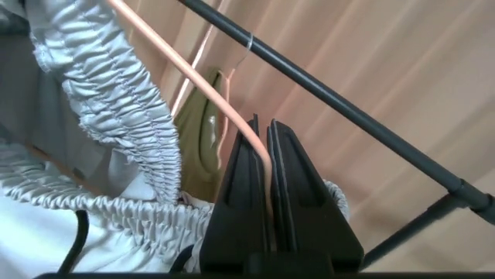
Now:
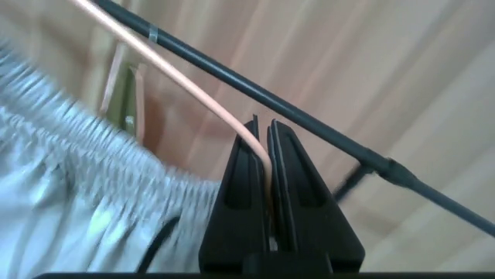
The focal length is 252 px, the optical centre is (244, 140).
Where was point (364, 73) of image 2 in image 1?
[453, 101]
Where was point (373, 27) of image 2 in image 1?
[473, 54]
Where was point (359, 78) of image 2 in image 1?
[446, 106]
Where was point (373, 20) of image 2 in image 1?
[473, 47]
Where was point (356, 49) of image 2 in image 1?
[448, 75]
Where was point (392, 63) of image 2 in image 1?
[489, 94]
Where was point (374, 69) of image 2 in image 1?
[466, 98]
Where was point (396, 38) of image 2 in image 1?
out of view
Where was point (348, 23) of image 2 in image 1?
[443, 49]
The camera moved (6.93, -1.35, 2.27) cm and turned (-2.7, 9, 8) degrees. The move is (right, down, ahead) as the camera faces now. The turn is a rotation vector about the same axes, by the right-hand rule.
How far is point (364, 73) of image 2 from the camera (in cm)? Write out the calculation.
In image 1: (453, 101)
Lens distortion: too large to triangulate
Estimated depth ≈ 53.6 cm
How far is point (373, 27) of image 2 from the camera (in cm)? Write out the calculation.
In image 1: (473, 54)
Lens distortion: too large to triangulate
Estimated depth ≈ 48.7 cm
